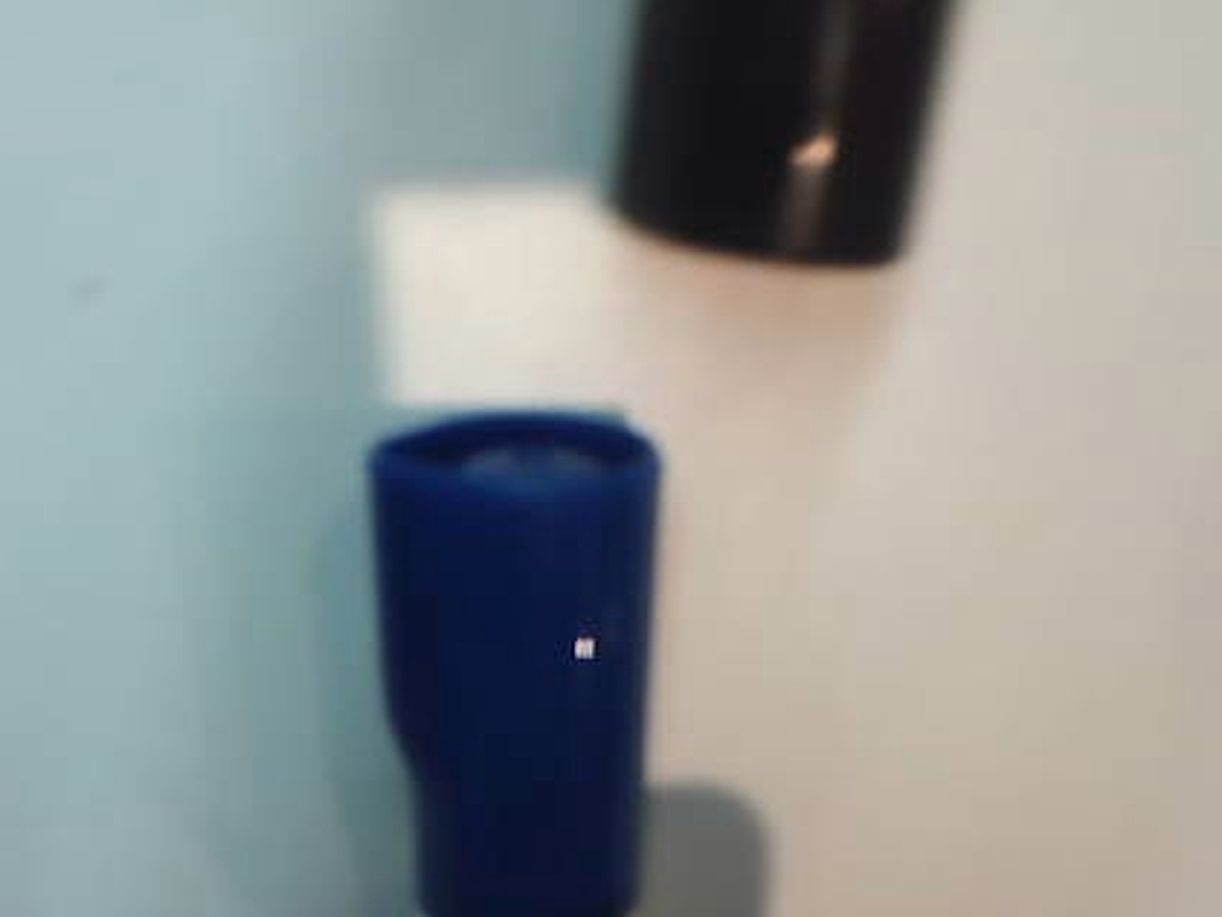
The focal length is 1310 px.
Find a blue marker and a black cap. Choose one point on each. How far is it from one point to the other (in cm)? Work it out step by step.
Blue marker: pixel (512, 517), depth ≈ 7.2 cm
Black cap: pixel (782, 73), depth ≈ 6.8 cm
Offset across the image ≈ 2.6 cm
Depth offset = 7.2 - 6.8 = 0.4 cm
Straight-line distance = sqrt(offset across the image^2 + depth offset^2) = sqrt(2.6^2 + 0.4^2) = 2.6 cm
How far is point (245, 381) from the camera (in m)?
0.081
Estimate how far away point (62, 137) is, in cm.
7.4
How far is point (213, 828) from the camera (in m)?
0.093
